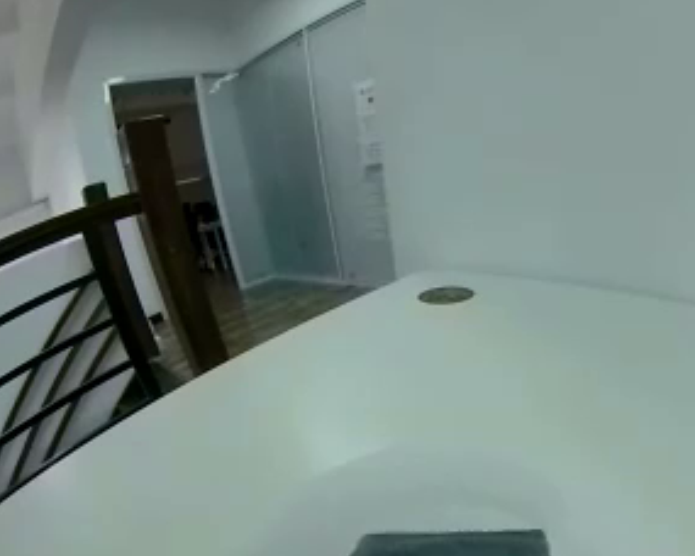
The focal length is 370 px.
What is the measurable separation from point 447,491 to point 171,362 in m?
3.193

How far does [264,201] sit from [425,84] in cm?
460.3

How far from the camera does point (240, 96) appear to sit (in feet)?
15.230

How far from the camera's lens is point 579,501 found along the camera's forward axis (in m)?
0.116

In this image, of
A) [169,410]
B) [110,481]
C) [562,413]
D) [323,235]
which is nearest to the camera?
[562,413]

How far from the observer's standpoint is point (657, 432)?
0.141m

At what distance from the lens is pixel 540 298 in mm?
358

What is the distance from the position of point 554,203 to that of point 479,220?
0.333ft

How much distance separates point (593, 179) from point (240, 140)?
4990 millimetres

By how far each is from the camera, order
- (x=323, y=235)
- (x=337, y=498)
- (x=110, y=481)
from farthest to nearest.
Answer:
(x=323, y=235)
(x=110, y=481)
(x=337, y=498)

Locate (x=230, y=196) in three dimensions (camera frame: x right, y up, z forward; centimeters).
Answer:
(-143.9, 103.1, 481.2)

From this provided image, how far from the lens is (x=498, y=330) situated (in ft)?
0.993

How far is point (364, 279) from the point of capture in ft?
13.079

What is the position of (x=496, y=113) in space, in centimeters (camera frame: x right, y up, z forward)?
(16.0, 20.0, 41.4)

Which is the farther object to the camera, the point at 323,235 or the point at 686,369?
the point at 323,235

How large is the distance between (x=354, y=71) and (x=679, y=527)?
3.826 m

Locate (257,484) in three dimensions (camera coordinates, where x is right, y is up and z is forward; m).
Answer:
(-0.052, -0.104, 0.176)

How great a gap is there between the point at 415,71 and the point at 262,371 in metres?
0.418

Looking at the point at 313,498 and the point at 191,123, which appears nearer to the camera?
the point at 313,498

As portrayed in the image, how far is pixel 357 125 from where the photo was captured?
352.1 centimetres

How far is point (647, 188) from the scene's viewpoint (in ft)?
0.997

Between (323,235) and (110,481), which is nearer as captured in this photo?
(110,481)

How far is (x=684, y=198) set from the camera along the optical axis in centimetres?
27.7
